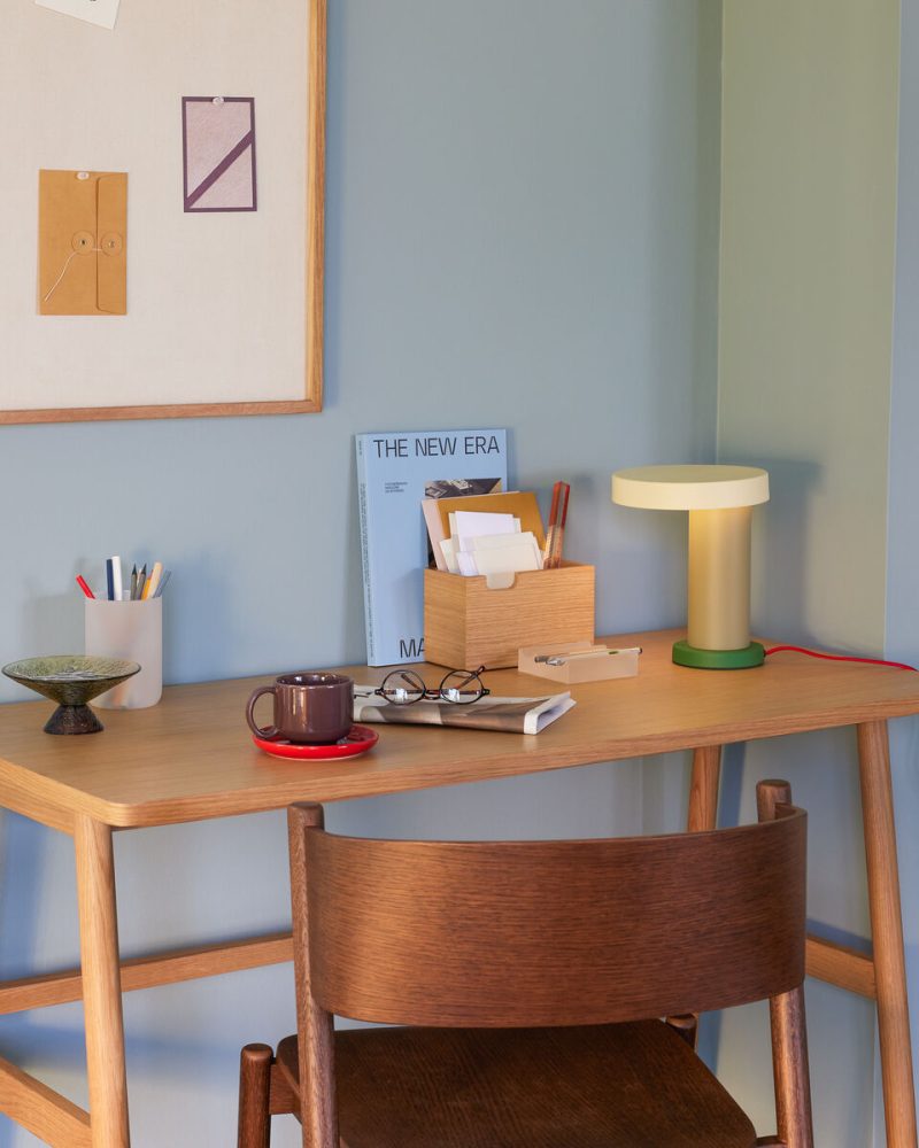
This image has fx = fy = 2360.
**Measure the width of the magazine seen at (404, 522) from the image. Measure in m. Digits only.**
0.20

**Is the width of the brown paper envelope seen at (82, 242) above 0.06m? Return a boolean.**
True

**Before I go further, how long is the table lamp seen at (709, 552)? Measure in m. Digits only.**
0.28

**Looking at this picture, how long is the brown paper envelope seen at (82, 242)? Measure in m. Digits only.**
0.17

